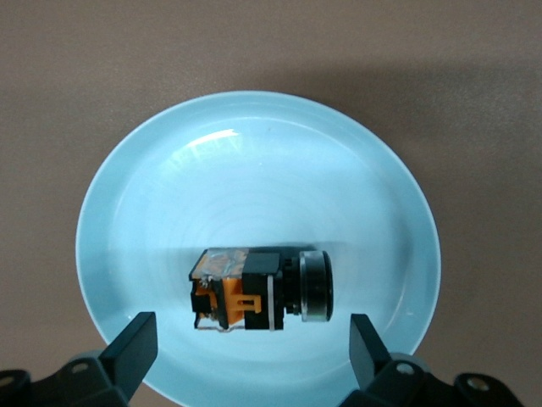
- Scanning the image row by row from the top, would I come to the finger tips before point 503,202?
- No.
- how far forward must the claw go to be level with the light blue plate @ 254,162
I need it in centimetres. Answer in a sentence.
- In the pointing direction, the distance still to close between the jaws and the light blue plate @ 254,162 is 0.8 cm.
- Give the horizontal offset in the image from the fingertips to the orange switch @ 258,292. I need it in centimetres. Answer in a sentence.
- The TCP must translate sideways to align with the orange switch @ 258,292, by 0.3 cm right.
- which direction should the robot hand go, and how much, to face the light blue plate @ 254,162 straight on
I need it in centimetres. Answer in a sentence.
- The in-plane displacement between the gripper axis and the light blue plate @ 254,162 amounts to 0.1 cm right and 8.4 cm up.
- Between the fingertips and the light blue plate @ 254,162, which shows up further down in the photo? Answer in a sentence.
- In the photo, the fingertips appear further down.
